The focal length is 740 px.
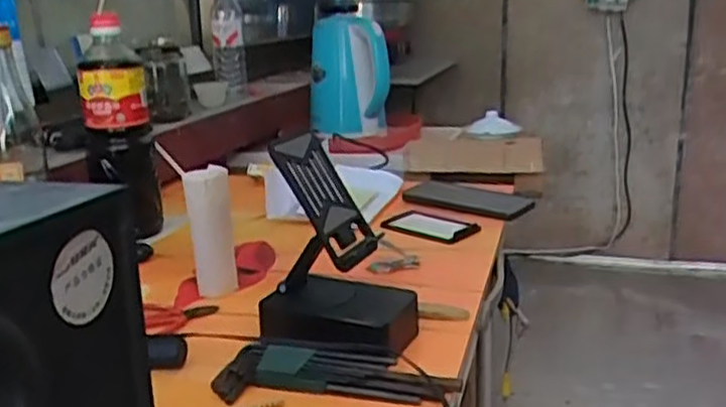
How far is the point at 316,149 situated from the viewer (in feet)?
2.032

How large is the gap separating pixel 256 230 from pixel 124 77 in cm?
24.6

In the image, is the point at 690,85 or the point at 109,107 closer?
the point at 109,107

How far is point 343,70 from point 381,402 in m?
1.063

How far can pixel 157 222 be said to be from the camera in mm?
935

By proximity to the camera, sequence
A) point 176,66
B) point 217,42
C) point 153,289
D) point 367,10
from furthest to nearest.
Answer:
1. point 367,10
2. point 217,42
3. point 176,66
4. point 153,289

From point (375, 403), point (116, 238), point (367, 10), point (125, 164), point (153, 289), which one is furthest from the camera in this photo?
point (367, 10)

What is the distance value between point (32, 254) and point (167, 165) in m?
0.740

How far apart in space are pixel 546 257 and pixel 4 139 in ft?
5.582

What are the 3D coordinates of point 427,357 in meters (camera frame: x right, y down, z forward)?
(0.057, 0.137, 0.655)

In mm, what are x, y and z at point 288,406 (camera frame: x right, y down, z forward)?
(-53, 147, 531)

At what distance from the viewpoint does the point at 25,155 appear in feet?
2.497

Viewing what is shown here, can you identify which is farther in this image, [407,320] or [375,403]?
[407,320]

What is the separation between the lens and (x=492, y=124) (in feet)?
4.200

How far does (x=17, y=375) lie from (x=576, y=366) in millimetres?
1462

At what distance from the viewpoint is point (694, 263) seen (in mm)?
2153

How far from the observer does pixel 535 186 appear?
3.545 feet

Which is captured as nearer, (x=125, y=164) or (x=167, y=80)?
(x=125, y=164)

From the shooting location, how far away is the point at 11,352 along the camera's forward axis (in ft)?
0.621

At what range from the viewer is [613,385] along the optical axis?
150.1 centimetres

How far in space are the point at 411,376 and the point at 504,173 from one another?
62.5 cm

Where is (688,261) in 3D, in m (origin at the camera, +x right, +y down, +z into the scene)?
(0.954, 0.170, 2.161)

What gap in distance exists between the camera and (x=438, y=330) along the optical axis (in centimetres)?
64.6
